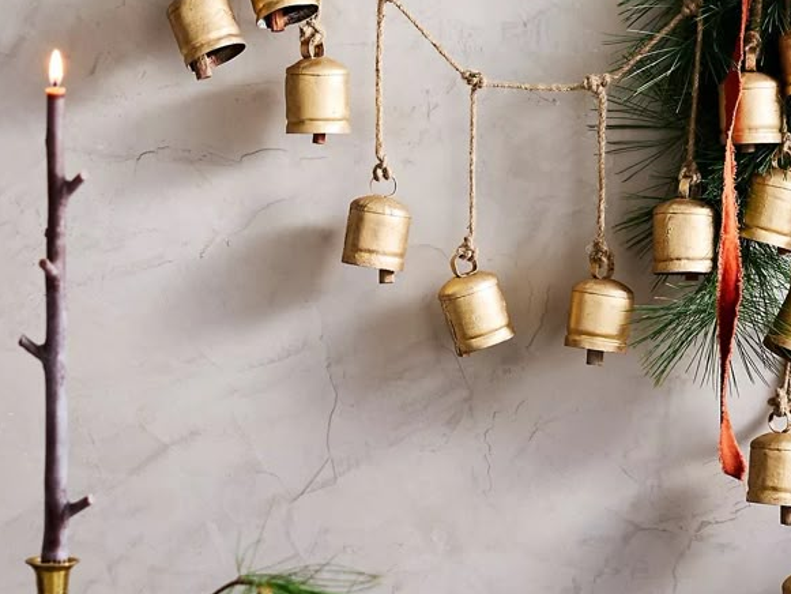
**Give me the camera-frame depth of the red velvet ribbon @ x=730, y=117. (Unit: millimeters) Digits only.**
1599

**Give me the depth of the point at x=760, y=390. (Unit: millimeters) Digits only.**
1696

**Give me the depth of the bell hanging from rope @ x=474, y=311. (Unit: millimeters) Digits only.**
1622

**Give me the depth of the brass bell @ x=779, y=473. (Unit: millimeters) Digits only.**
1608

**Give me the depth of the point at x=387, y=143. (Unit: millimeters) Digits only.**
1687

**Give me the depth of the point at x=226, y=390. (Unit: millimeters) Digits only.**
1670

